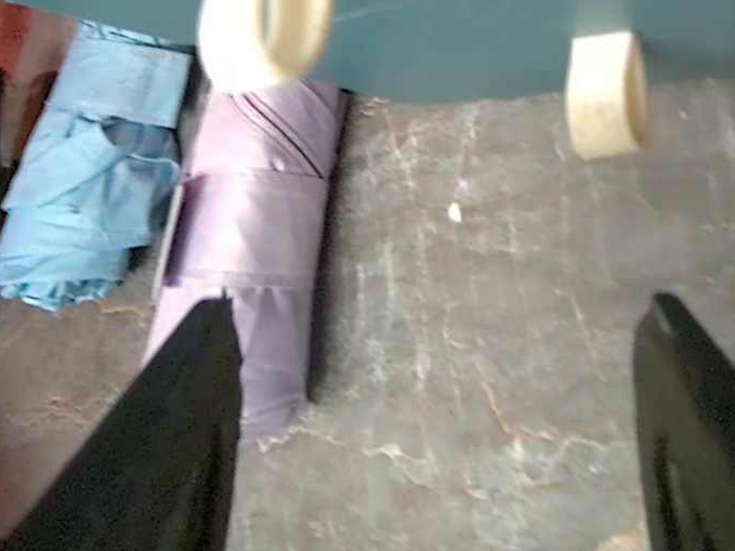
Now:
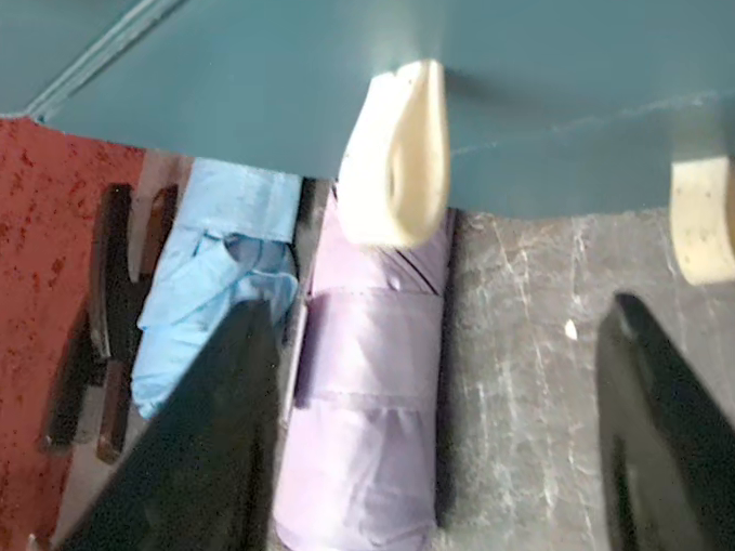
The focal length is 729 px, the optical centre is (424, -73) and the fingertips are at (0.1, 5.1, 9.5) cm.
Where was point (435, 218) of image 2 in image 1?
[315, 68]
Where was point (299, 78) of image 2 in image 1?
out of view
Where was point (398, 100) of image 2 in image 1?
out of view
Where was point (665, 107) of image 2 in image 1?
out of view
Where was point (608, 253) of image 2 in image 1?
[498, 139]
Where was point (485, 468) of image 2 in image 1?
[359, 344]
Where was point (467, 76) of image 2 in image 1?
out of view
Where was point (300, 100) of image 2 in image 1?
out of view
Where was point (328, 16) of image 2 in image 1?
out of view
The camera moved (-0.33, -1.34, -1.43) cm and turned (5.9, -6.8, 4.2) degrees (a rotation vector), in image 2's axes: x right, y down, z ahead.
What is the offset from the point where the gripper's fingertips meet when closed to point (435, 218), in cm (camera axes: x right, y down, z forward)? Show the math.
Match in image 1: (315, 68)
Lens distortion: small, but non-square pixels can throw off triangulation
Depth by eye ≈ 9.8 cm
Right of the camera ≈ 0.2 cm
Down from the camera ≈ 3.7 cm
Offset = (right, down, depth) − fingertips = (0.2, 3.7, 9.8) − (0.1, 5.1, 9.5) = (0.1, -1.4, 0.3) cm
Between the fingers? maybe
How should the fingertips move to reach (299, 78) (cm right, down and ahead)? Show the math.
Match in image 1: out of view, so can't triangulate
Depth by eye ≈ 11.5 cm
Right of the camera ≈ -2.0 cm
Down from the camera ≈ 2.2 cm
Offset = (right, down, depth) − fingertips = (-2.0, 2.2, 11.5) − (0.1, 5.1, 9.5) = (-2.1, -2.9, 2.0) cm
Between the fingers? no
